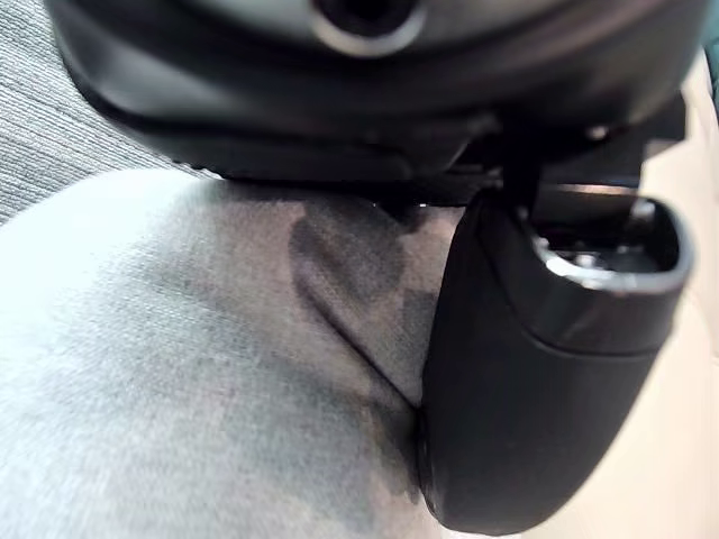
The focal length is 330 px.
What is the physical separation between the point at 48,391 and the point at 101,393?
0.038ft

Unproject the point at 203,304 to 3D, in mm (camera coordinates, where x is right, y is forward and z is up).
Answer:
(-36, 71, -4)

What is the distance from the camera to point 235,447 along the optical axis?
6.7cm

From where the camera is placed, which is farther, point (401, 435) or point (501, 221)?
point (401, 435)

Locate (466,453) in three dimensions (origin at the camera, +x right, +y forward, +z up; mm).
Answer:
(18, 65, -33)

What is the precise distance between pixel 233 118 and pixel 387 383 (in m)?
0.059

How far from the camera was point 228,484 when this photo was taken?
6.5cm

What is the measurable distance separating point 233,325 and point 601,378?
6.8 cm

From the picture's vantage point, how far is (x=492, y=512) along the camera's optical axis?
0.222 ft

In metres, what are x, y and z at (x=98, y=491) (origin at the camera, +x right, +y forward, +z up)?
(-0.051, 0.062, -0.038)

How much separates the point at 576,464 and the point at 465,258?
4.2 centimetres

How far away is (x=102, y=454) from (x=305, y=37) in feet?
0.263

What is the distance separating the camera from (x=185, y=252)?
72mm

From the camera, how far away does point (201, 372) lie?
0.069 meters

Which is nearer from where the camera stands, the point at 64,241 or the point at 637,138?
the point at 637,138

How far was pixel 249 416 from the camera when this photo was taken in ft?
0.226

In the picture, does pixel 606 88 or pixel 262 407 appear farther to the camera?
pixel 262 407

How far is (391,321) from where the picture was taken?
0.074 m

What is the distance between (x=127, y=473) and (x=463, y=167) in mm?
87

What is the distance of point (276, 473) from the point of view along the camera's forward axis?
0.221 feet

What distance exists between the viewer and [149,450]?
6.5 centimetres
